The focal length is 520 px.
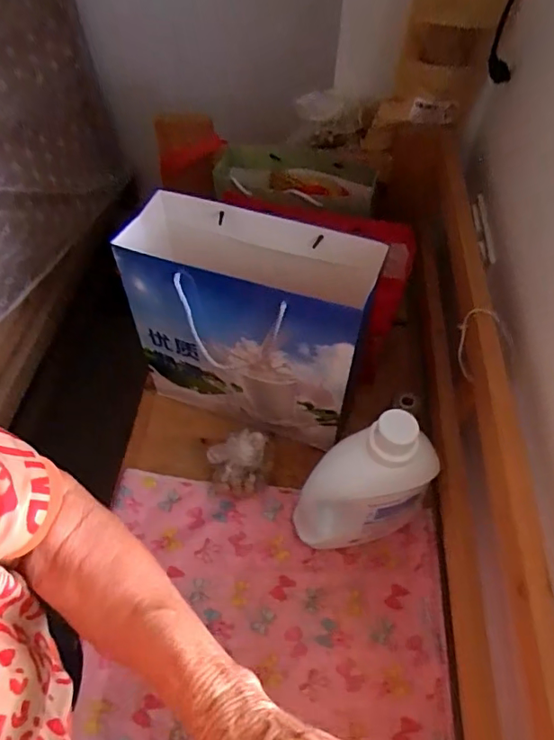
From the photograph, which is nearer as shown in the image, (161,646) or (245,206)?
(161,646)

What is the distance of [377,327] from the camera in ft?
2.68

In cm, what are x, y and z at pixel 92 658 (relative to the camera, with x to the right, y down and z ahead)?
(-23.5, 36.6, 65.7)

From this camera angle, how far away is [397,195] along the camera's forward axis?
916 mm

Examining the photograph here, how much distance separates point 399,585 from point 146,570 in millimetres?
511

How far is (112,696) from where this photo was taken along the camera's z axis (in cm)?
64.4

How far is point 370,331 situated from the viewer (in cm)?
82.7

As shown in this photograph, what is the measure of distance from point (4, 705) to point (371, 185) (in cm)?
85.1

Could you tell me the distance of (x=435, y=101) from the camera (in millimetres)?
835

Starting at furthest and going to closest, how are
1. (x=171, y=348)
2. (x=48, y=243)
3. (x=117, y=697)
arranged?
(x=48, y=243) > (x=171, y=348) > (x=117, y=697)

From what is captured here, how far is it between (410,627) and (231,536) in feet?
0.91

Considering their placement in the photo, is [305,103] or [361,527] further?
[305,103]

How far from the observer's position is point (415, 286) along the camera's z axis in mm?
961

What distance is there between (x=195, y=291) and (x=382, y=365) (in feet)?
1.23

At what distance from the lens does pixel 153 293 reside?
0.70 m

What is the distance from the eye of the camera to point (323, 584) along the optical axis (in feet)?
2.39

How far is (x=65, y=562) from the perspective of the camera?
319 mm

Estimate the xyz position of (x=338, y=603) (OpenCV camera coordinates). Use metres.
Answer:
(0.085, 0.321, 0.713)

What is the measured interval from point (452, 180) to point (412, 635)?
712mm

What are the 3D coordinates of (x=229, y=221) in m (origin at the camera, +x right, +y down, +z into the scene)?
(-0.065, -0.204, 0.715)

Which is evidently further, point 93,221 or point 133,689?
point 93,221

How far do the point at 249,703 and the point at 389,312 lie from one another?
626mm

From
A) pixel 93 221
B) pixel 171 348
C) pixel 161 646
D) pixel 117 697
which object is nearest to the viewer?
pixel 161 646
